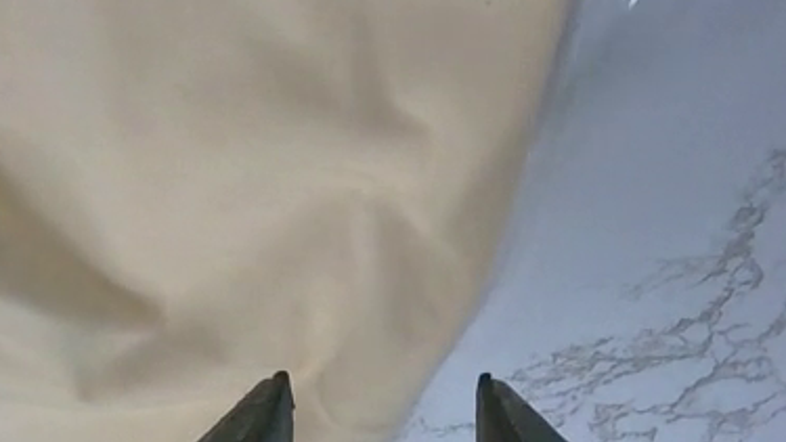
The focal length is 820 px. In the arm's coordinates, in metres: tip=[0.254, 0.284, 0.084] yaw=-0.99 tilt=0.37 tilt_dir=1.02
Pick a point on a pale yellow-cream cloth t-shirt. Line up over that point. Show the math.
Pale yellow-cream cloth t-shirt: pixel (170, 63)
Where the gripper would land: (428, 227)
Error right in the image ≈ -0.059 m
Error up in the image ≈ 0.043 m
Image right, in the arm's axes = (cos(yaw), sin(yaw)) = (cos(-0.99), sin(-0.99)) = (0.549, -0.836)
Image up, in the arm's axes = (-sin(yaw), cos(yaw)) = (0.836, 0.549)
Move = error right · image right + error up · image up = -0.059 · (0.549, -0.836) + 0.043 · (0.836, 0.549) = (0.004, 0.073) m
Target = tip + move = (0.254, 0.284) + (0.004, 0.073) = (0.258, 0.357) m
Distance to move = √(0.004² + 0.073²) = 0.073 m
Lined up before moving (within 0.02 m)? 0.073 ≥ 0.02, so no
